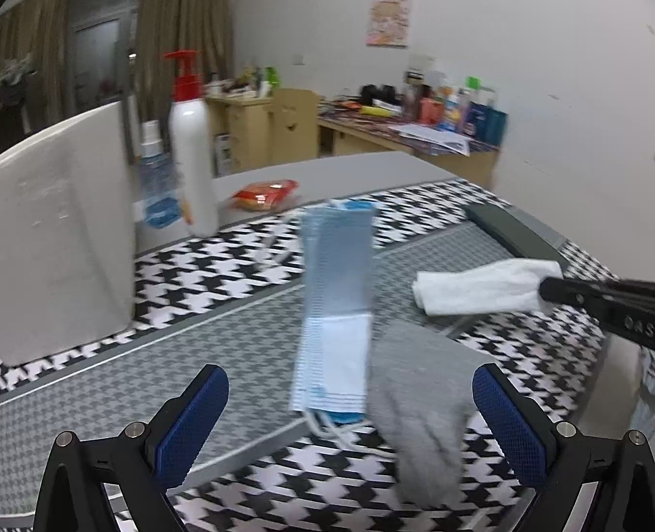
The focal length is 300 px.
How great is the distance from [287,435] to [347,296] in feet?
0.324

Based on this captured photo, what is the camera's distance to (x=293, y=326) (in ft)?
0.704

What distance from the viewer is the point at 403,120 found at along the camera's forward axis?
3.414 feet

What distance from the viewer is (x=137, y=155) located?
2.907 meters

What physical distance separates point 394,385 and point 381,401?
0.011 meters

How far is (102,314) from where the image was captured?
0.576 feet

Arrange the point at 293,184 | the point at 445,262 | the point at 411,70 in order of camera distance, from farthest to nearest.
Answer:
the point at 411,70, the point at 293,184, the point at 445,262

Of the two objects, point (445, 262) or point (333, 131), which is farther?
point (333, 131)

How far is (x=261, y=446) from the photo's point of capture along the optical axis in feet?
0.461

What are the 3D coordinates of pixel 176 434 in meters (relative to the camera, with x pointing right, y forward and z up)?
(-0.044, 0.067, -0.047)

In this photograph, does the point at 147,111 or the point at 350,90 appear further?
the point at 147,111

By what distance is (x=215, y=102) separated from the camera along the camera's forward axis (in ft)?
6.895

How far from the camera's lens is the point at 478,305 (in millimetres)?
196

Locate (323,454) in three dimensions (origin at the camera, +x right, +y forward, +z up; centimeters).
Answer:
(-0.4, 13.9, -10.3)

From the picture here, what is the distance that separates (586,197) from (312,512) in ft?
3.881

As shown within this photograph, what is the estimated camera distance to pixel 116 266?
7.42 inches

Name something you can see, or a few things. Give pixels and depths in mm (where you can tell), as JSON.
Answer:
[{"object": "small spray bottle", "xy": [157, 185], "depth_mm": 298}, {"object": "blue face mask", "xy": [335, 305], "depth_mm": 204}, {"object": "white foam block", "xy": [49, 243]}, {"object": "grey sock", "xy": [420, 402], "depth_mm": 132}]

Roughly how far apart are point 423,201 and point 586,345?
0.960 ft
